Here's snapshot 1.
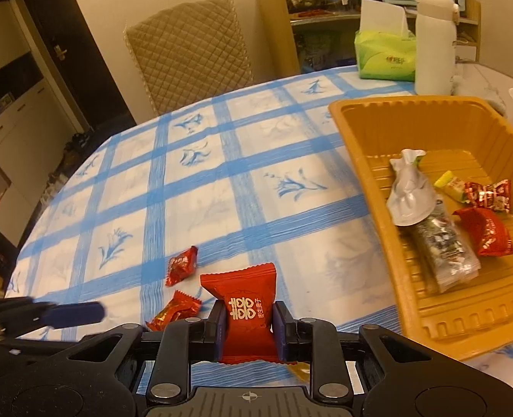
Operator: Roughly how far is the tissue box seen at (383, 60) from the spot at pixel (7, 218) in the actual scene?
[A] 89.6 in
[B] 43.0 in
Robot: A
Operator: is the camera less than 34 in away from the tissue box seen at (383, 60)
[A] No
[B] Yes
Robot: B
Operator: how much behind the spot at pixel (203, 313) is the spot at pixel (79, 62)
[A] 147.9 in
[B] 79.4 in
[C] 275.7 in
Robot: B
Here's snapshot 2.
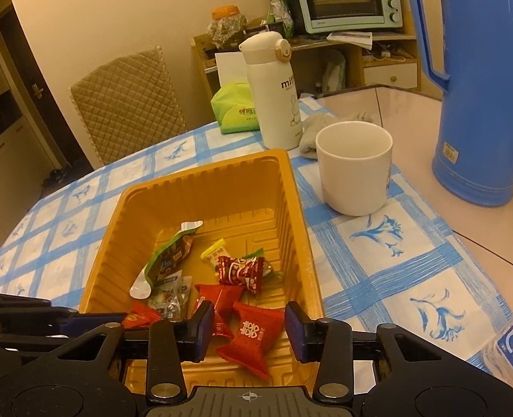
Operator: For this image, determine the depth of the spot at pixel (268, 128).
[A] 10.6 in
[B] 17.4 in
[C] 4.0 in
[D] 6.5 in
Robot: B
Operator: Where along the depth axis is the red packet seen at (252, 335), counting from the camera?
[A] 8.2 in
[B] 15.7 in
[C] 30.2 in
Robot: A
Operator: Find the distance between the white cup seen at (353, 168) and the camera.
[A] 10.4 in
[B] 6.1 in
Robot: A
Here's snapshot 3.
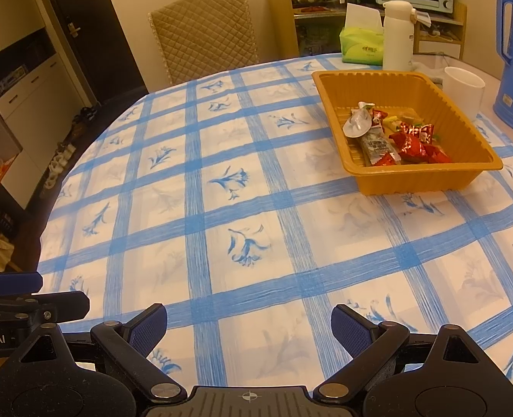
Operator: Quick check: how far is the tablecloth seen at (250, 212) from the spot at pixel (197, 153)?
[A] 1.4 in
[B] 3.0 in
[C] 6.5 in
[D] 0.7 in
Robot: C
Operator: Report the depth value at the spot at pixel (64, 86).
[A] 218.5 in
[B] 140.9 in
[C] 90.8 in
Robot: C
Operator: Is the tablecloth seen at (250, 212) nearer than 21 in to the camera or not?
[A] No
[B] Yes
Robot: B
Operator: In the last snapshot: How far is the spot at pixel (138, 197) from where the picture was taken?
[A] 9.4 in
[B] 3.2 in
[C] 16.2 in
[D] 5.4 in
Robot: C
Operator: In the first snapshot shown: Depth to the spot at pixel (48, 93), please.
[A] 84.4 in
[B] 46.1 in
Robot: A
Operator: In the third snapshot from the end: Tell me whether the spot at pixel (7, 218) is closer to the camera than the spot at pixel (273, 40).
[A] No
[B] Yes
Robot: A
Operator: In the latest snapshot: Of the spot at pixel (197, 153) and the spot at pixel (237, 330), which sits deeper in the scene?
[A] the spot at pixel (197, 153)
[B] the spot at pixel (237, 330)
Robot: A
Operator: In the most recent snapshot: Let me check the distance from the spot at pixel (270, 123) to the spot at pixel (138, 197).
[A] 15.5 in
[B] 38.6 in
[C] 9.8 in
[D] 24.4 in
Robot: C
